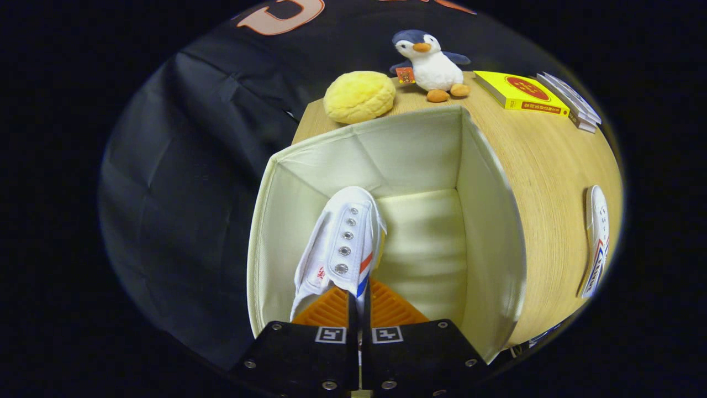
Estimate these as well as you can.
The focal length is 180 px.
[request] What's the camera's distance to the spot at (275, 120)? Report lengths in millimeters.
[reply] 729
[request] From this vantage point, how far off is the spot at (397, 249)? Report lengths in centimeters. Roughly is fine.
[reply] 25
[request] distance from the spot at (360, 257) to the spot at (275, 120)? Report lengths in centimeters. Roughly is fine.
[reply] 90
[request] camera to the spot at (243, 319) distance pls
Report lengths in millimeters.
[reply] 494
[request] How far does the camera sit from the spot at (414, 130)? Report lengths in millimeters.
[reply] 141
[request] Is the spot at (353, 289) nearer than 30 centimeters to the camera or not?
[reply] Yes
